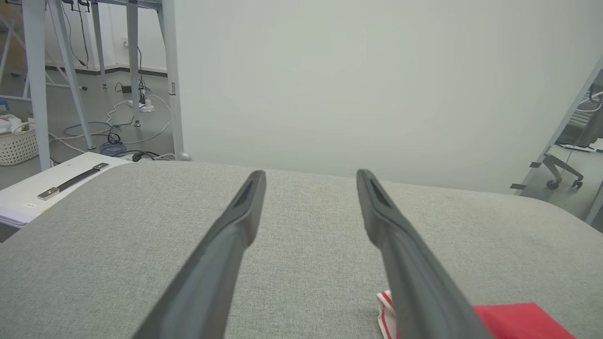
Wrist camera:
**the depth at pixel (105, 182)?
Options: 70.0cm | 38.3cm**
38.3cm

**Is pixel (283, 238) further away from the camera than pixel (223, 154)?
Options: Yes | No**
No

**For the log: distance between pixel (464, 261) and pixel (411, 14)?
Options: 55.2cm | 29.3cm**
55.2cm

